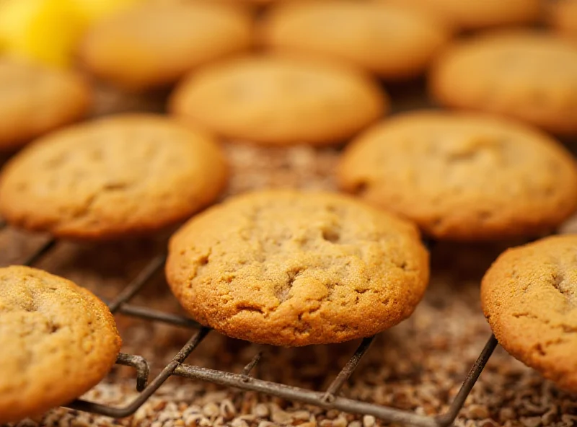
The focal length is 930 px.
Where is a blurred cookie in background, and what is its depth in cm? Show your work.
Location: (279, 101)
Endpoints: (171, 99), (387, 103)
Size in pixels = √((387 − 171)² + (103 − 99)²) = 216 px
True size ≈ 7.4 cm
Depth = focal length × true size / size in pixels = 930 × 7.4 / 216 = 31.9 cm
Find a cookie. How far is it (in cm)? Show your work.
Location: (298, 268)
Endpoints: (168, 266), (428, 270)
Size in pixels = √((428 − 168)² + (270 − 266)²) = 260 px
True size ≈ 6.6 cm
Depth = focal length × true size / size in pixels = 930 × 6.6 / 260 = 23.6 cm
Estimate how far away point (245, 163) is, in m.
0.303
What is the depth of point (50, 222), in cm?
26.4
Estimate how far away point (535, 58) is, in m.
0.342
